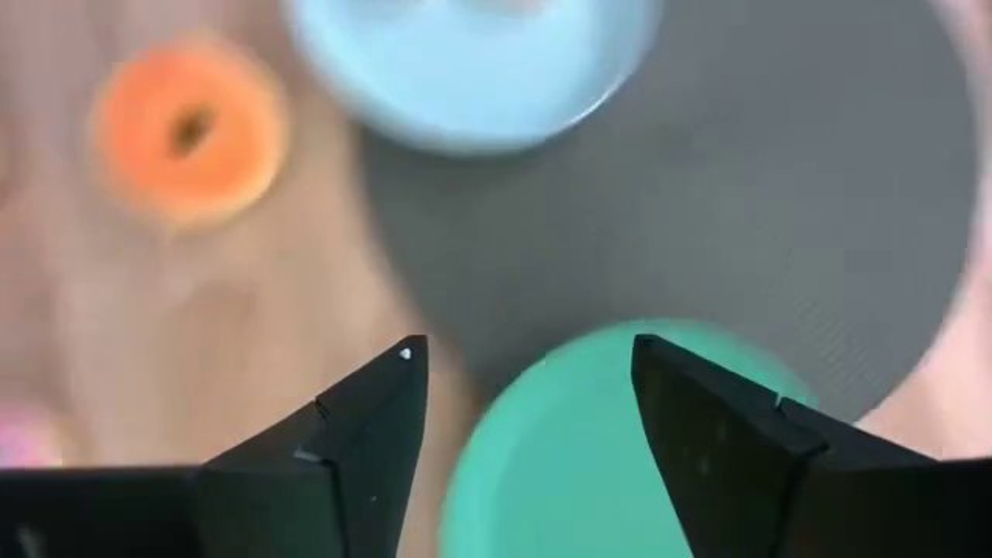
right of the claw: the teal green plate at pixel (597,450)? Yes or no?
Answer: Yes.
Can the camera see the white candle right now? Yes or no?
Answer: No.
